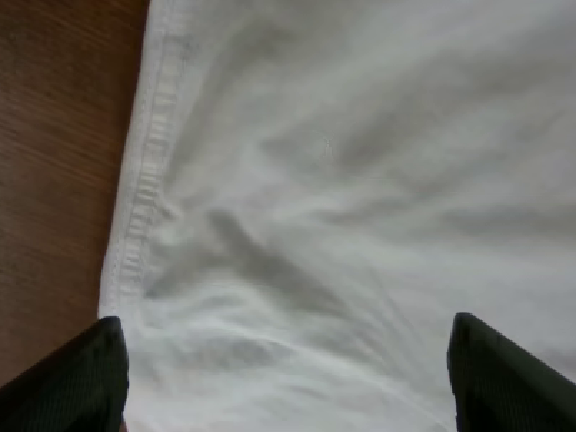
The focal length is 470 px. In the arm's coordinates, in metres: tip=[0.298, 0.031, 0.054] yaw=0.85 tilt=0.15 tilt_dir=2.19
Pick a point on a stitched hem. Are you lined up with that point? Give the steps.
Stitched hem: at (155, 132)
Where the gripper would land: (282, 218)
Gap right in the picture ≈ -0.039 m
Gap up in the picture ≈ 0.029 m
Picture right, in the arm's axes = (cos(yaw), sin(yaw)) = (cos(0.85), sin(0.85)) = (0.660, 0.751)
Picture up, in the arm's axes = (-sin(yaw), cos(yaw)) = (-0.751, 0.660)
Move = gap right × picture right + gap up × picture up = -0.039 × (0.660, 0.751) + 0.029 × (-0.751, 0.660) = (-0.048, -0.010) m
Goal = tip + move = (0.298, 0.031) + (-0.048, -0.010) = (0.250, 0.021) m
Distance to move = √((-0.048)² + (-0.010)²) = 0.049 m
Lined up (within 0.02 m)? 0.049 ≥ 0.02, so no
